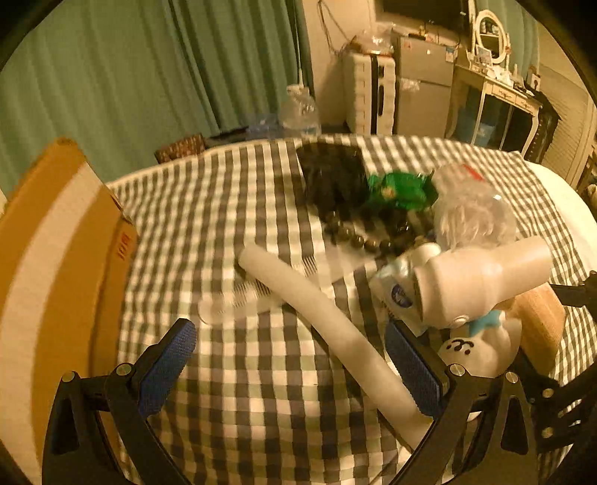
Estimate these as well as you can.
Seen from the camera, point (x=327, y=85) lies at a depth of 133.3 cm.
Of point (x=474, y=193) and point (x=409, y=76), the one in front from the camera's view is point (x=474, y=193).
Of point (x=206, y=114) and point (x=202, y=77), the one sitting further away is point (x=206, y=114).
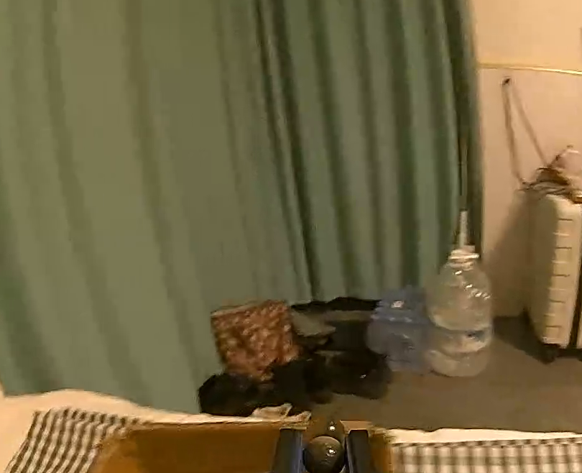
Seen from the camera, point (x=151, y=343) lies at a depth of 110.4 cm.
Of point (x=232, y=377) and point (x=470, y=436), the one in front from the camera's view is point (x=470, y=436).
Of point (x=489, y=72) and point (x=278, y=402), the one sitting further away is point (x=489, y=72).
